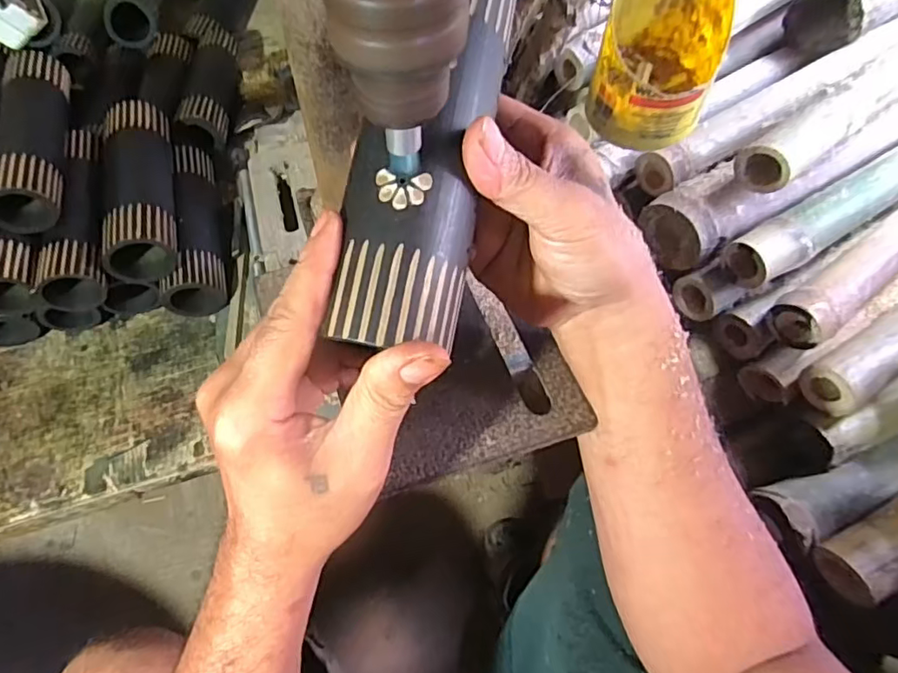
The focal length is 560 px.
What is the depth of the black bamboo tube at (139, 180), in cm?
51.9
